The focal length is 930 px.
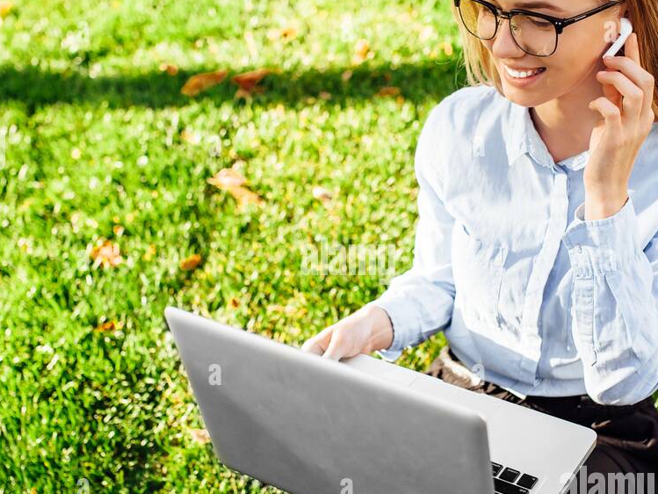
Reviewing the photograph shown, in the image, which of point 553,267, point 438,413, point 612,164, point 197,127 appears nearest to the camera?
point 438,413

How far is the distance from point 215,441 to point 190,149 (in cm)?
242

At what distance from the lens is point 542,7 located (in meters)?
1.91

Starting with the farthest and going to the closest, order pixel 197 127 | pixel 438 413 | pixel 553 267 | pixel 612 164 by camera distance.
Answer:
pixel 197 127 > pixel 553 267 > pixel 612 164 > pixel 438 413

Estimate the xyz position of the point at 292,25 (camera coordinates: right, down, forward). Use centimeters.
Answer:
(-20, -118, 506)

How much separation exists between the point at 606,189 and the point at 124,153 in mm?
2887

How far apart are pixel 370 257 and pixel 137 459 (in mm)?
1251

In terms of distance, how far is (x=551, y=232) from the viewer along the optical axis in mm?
2207

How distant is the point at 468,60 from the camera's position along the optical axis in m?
2.42

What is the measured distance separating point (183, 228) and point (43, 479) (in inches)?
49.6

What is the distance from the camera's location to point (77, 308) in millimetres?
3632

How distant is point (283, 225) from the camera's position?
3945 millimetres

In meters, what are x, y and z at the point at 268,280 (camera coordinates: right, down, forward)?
(-0.24, 0.14, 3.72)

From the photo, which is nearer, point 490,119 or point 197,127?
point 490,119

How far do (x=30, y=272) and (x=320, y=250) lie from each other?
1181mm

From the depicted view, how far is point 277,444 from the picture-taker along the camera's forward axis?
192 centimetres

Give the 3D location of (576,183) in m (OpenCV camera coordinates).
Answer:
(0.59, -0.15, 2.20)

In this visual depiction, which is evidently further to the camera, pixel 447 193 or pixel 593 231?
pixel 447 193

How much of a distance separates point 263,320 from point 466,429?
2152 millimetres

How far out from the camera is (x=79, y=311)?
3.61 m

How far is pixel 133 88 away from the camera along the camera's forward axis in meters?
4.72

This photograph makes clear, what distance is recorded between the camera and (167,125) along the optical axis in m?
4.47

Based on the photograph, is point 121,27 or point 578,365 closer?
point 578,365
